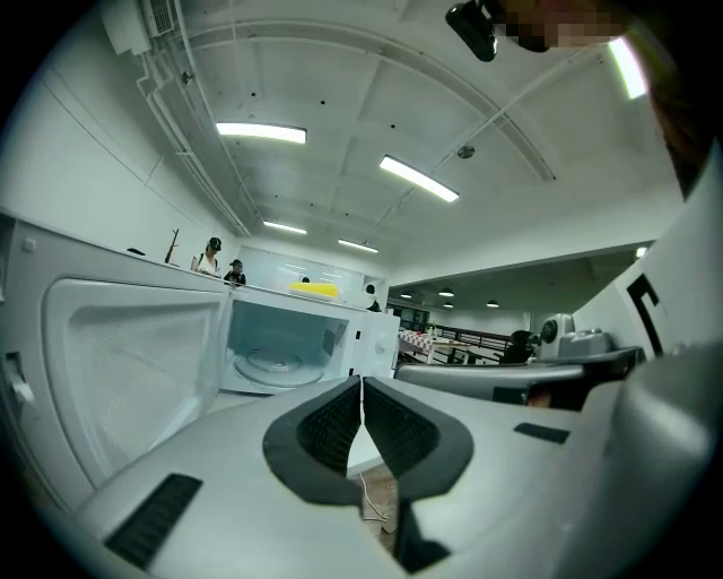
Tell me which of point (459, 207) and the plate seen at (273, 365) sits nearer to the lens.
It's the plate seen at (273, 365).
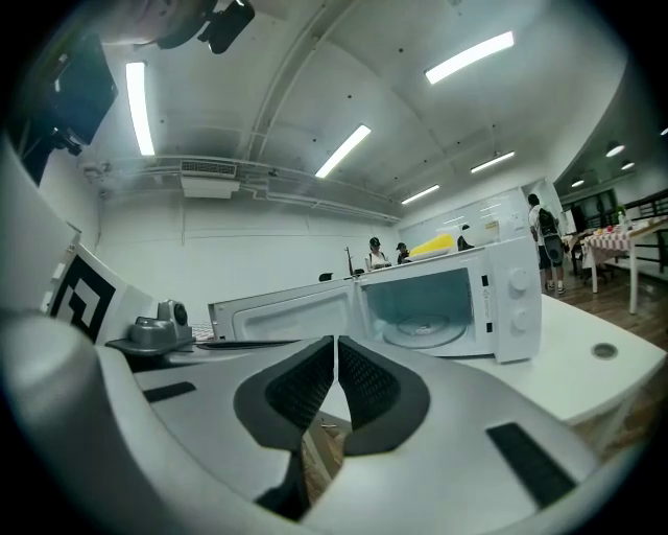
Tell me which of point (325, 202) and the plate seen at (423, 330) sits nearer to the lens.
It's the plate seen at (423, 330).
